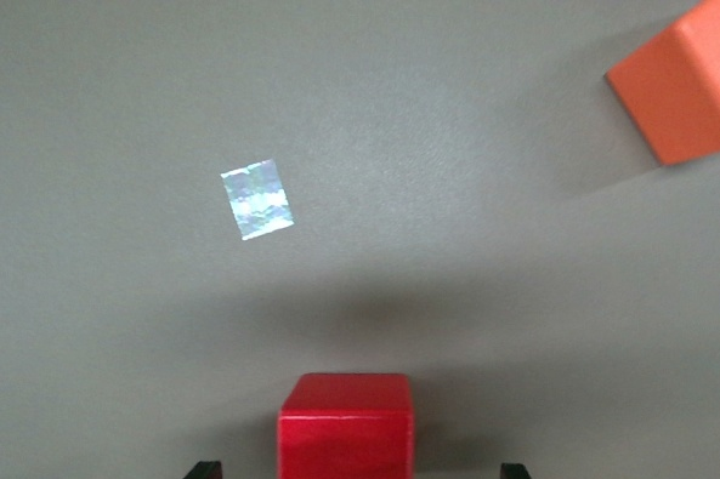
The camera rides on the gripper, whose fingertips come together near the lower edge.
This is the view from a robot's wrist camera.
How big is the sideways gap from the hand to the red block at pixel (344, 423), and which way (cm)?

0.6 to the left

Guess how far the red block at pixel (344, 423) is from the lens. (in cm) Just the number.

15.8

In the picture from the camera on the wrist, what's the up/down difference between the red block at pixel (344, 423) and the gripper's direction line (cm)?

2.0 up

